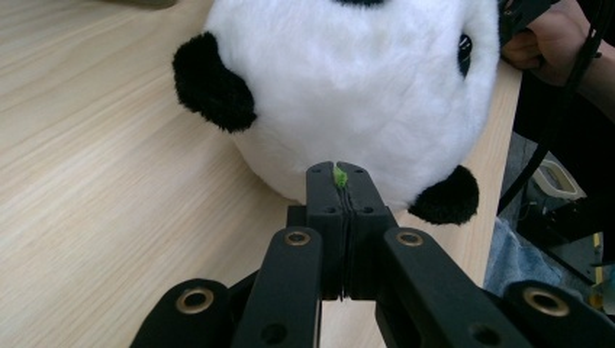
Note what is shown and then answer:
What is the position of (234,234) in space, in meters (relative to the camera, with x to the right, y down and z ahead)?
(-0.034, 0.029, 0.149)

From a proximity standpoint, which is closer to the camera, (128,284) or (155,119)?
(128,284)

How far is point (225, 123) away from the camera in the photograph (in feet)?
0.347

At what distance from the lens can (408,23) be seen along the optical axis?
0.335ft

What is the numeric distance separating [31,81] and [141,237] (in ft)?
0.340

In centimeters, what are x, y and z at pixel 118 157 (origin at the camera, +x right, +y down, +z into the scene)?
(-9.1, -0.8, 15.1)

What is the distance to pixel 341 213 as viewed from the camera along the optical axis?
7.8cm

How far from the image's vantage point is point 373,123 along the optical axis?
113 millimetres

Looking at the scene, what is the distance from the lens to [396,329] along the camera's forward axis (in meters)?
0.069

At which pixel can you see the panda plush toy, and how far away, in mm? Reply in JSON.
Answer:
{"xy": [348, 94], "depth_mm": 108}

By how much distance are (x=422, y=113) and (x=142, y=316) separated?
0.426 feet

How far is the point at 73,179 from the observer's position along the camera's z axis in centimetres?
13.9

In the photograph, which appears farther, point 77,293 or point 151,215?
point 151,215

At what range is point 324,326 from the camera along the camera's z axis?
0.138 meters

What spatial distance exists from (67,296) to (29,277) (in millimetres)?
15

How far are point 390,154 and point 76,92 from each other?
0.164m

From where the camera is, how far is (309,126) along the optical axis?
4.30 inches
